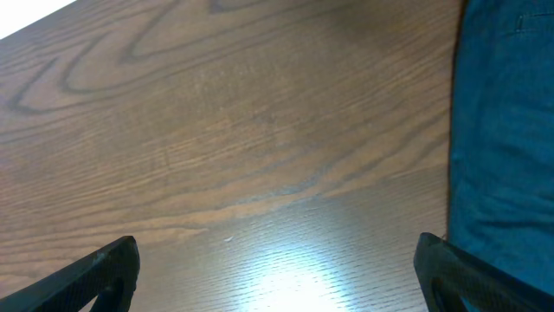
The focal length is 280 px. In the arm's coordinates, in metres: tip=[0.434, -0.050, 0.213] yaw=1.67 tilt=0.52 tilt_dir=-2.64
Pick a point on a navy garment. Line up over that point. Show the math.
Navy garment: at (500, 226)
Where the gripper would land: (318, 195)
Offset right in the image: about 0.171 m
Offset up in the image: about -0.024 m
Image right, in the arm's axes = (cos(yaw), sin(yaw)) = (cos(1.67), sin(1.67)) = (-0.099, 0.995)
Image up, in the arm's axes = (-sin(yaw), cos(yaw)) = (-0.995, -0.099)
Move = offset right * image right + offset up * image up = 0.171 * (-0.099, 0.995) + (-0.024) * (-0.995, -0.099) = (0.007, 0.173) m
New position = tip + move = (0.434, -0.050) + (0.007, 0.173) = (0.441, 0.123) m
Length of the move = sqrt(0.007^2 + 0.173^2) = 0.173 m
Already lined up (within 0.02 m)? 0.173 >= 0.02, so no
